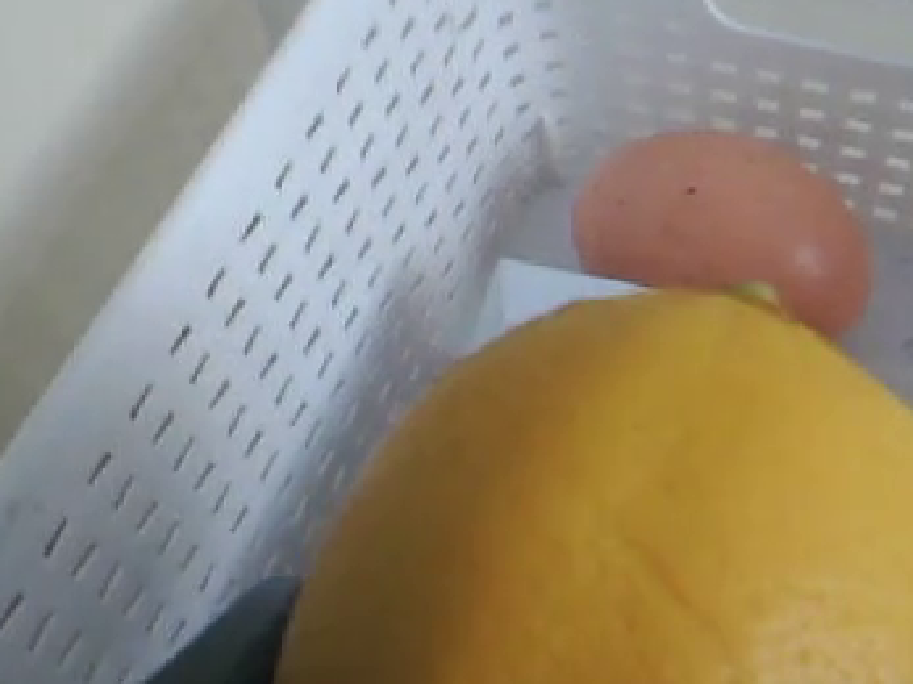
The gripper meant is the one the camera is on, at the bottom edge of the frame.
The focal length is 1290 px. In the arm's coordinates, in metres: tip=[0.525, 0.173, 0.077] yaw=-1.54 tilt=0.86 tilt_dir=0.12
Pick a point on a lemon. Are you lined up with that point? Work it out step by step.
Lemon: at (645, 653)
Going straight down, the gripper lands at: (643, 676)
Gap right in the image: about 0.004 m
Gap up in the image: about -0.008 m
Image right, in the arm's axes = (cos(yaw), sin(yaw)) = (cos(-1.54), sin(-1.54)) = (0.031, -1.000)
Image up, in the arm's axes = (-sin(yaw), cos(yaw)) = (1.000, 0.031)
Move = gap right * image right + gap up * image up = 0.004 * (0.031, -1.000) + (-0.008) * (1.000, 0.031) = (-0.008, -0.004) m
Target = tip + move = (0.525, 0.173) + (-0.008, -0.004) = (0.517, 0.169) m
Length of the move = sqrt((-0.008)^2 + (-0.004)^2) = 0.009 m
Lined up (within 0.02 m)? 0.009 < 0.02, so yes
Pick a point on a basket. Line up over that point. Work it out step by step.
Basket: at (319, 259)
Going straight down, the gripper lands at: (643, 676)
Gap right in the image: about -0.055 m
Gap up in the image: about 0.078 m
Image right, in the arm's axes = (cos(yaw), sin(yaw)) = (cos(-1.54), sin(-1.54)) = (0.031, -1.000)
Image up, in the arm's axes = (-sin(yaw), cos(yaw)) = (1.000, 0.031)
Move = gap right * image right + gap up * image up = -0.055 * (0.031, -1.000) + 0.078 * (1.000, 0.031) = (0.076, 0.057) m
Target = tip + move = (0.525, 0.173) + (0.076, 0.057) = (0.601, 0.230) m
Length of the move = sqrt(0.076^2 + 0.057^2) = 0.095 m
Lined up before moving (within 0.02 m)? 0.095 >= 0.02, so no
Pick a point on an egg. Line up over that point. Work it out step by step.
Egg: at (716, 222)
Going straight down, the gripper lands at: (643, 676)
Gap right in the image: about 0.008 m
Gap up in the image: about 0.097 m
Image right, in the arm's axes = (cos(yaw), sin(yaw)) = (cos(-1.54), sin(-1.54)) = (0.031, -1.000)
Image up, in the arm's axes = (-sin(yaw), cos(yaw)) = (1.000, 0.031)
Move = gap right * image right + gap up * image up = 0.008 * (0.031, -1.000) + 0.097 * (1.000, 0.031) = (0.097, -0.005) m
Target = tip + move = (0.525, 0.173) + (0.097, -0.005) = (0.622, 0.168) m
Length of the move = sqrt(0.097^2 + (-0.005)^2) = 0.097 m
Lined up before moving (within 0.02 m)? 0.097 >= 0.02, so no
